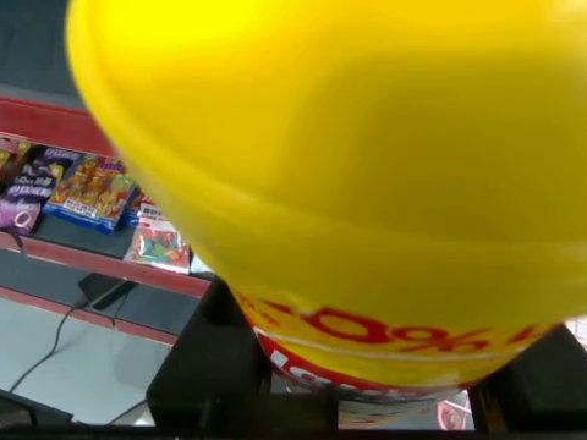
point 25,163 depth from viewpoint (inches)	35.7
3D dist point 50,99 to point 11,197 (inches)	24.1
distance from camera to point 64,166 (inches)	34.7
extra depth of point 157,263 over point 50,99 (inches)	15.0
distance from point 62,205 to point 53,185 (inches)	3.3
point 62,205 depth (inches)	31.9
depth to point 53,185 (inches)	33.9
